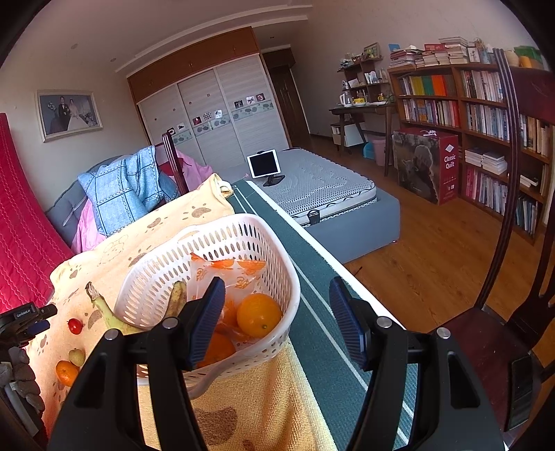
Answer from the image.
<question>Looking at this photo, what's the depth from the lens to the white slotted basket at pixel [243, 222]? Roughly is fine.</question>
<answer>approx. 224 mm</answer>
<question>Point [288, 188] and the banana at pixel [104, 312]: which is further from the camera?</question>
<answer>point [288, 188]</answer>
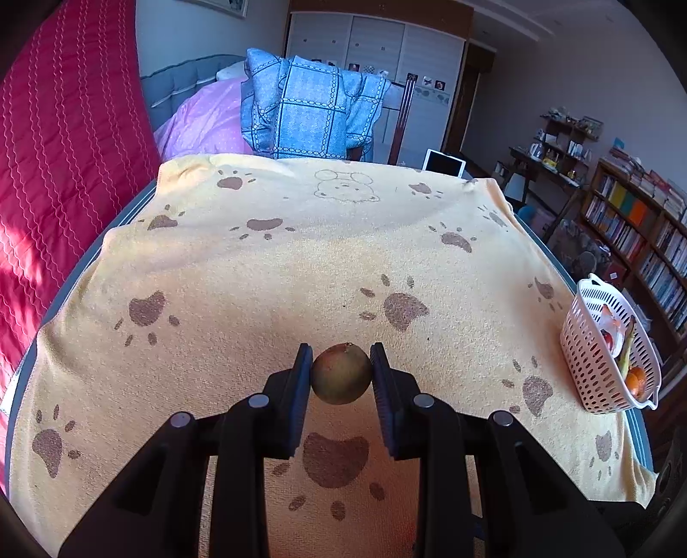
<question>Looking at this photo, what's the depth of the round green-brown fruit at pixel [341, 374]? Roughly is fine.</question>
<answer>approx. 108 mm</answer>
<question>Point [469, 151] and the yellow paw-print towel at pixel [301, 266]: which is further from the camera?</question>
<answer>point [469, 151]</answer>
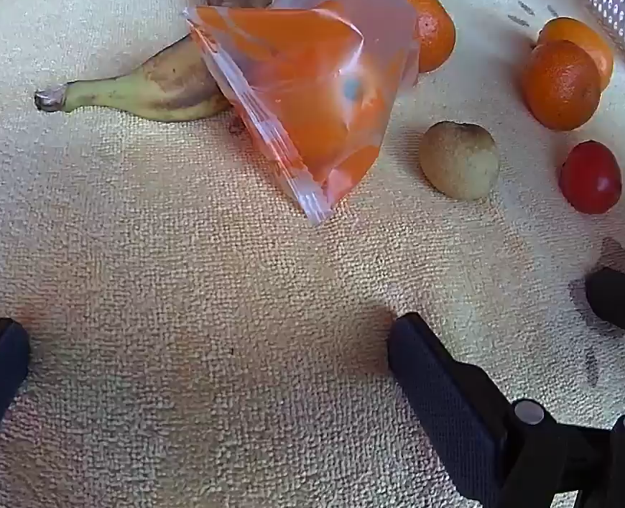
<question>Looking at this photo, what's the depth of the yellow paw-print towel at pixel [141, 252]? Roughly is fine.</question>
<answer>approx. 116 mm</answer>
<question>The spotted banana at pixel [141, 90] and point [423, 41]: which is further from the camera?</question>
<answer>point [423, 41]</answer>
